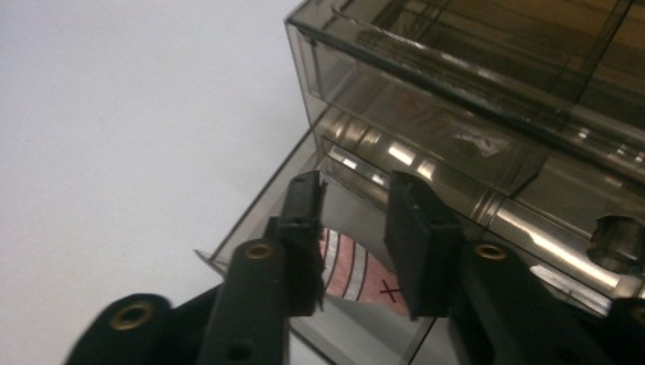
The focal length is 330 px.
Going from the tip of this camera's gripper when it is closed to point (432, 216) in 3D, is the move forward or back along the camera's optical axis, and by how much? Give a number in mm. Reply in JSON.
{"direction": "back", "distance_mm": 37}

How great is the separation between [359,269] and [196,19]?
0.244 meters

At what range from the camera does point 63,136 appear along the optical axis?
0.229m

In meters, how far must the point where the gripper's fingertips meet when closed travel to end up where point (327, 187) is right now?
0.078

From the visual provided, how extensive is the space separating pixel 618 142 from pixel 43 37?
14.99 inches

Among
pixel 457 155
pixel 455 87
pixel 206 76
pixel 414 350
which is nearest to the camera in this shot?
pixel 455 87

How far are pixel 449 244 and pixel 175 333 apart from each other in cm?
5.7

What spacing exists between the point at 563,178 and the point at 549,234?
0.331 ft

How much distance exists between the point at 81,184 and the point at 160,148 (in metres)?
0.054

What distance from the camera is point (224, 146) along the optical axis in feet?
0.689

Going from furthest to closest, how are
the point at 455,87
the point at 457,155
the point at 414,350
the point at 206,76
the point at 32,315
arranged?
the point at 206,76
the point at 32,315
the point at 414,350
the point at 457,155
the point at 455,87

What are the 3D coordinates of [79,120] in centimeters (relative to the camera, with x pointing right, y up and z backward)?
(-17.2, 4.3, -23.3)

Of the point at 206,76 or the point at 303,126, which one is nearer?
the point at 303,126

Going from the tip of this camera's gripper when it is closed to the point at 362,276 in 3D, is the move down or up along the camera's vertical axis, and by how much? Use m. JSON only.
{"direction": "down", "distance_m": 0.029}

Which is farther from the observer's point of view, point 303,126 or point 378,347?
point 303,126

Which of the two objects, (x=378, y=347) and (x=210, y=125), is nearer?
(x=378, y=347)

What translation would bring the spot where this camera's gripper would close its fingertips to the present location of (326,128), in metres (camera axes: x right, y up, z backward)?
(-0.007, 0.030, -0.032)

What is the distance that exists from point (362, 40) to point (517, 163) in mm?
55

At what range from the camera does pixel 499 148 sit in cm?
8.9

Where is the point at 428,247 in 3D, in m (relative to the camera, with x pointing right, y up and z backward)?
(0.023, -0.014, -0.072)

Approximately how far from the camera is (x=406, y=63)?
0.287ft

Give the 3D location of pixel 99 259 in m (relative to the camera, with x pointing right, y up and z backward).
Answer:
(-0.127, -0.044, -0.187)

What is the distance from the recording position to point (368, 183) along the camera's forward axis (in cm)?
18.7

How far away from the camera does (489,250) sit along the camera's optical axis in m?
0.070

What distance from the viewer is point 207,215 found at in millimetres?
191

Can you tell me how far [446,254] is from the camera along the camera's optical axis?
2.84 inches

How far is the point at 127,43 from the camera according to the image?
0.859 ft
